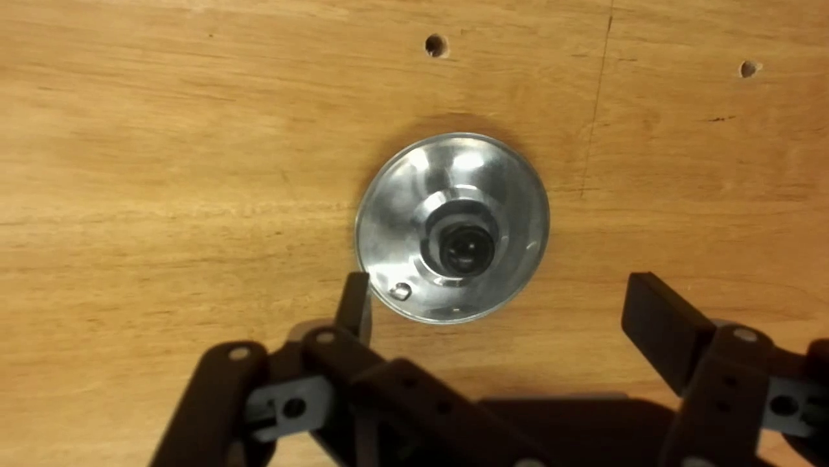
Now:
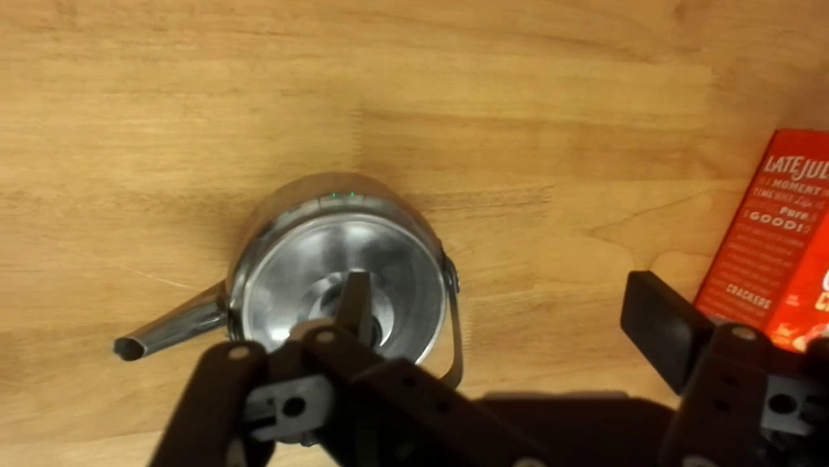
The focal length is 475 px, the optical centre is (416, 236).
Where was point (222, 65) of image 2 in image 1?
hidden
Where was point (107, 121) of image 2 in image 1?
hidden
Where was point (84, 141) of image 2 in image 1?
hidden
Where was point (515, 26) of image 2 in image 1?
hidden
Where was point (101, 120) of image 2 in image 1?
hidden
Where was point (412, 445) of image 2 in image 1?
on the gripper
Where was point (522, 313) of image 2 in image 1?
out of view
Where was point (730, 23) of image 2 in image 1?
out of view
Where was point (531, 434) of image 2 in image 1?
on the gripper
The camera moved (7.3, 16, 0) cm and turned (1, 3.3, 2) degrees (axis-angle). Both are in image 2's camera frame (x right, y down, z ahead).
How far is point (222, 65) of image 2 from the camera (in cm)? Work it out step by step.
Same point in image 1: hidden, so can't triangulate
Depth by eye ≈ 24.6 cm
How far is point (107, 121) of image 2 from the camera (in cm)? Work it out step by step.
Same point in image 1: hidden, so can't triangulate
Depth by eye ≈ 24.1 cm
